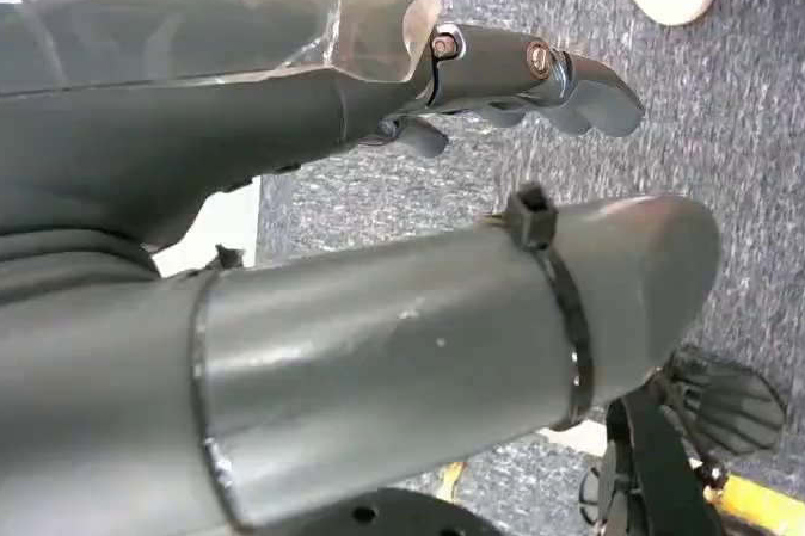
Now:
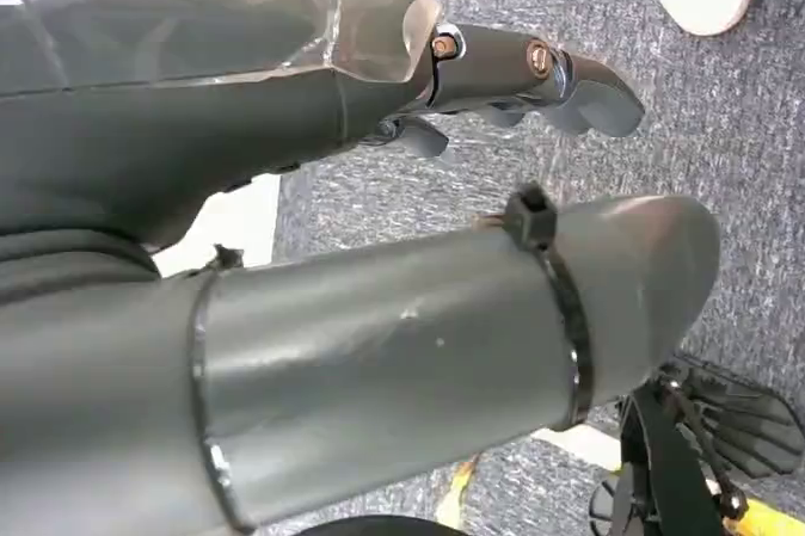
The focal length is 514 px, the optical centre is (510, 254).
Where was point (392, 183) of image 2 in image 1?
[373, 182]
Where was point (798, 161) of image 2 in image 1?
[767, 145]
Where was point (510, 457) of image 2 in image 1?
[500, 450]
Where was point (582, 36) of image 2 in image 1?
[555, 30]
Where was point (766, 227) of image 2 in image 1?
[739, 210]
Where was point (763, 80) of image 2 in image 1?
[732, 67]
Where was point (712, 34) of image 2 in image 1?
[681, 23]
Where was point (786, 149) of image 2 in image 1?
[756, 134]
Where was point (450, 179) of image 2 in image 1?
[431, 176]
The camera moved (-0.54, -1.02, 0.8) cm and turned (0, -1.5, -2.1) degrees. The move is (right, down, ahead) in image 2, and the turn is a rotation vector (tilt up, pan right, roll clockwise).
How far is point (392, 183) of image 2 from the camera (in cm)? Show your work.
In image 1: (373, 182)
Lens distortion: small
Corrected for the turn = (373, 182) rotated by (0, 1.5, 2.1) degrees = (390, 178)
Parallax in y = 178 − 183 = -5 px, too small to triangulate
Depth ≈ 87.5 cm
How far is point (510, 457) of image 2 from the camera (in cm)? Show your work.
In image 1: (500, 450)
Lens distortion: small
Corrected for the turn = (500, 450) rotated by (0, 1.5, 2.1) degrees = (506, 450)
Parallax in y = 450 − 457 = -7 px, too small to triangulate
Depth ≈ 74.7 cm
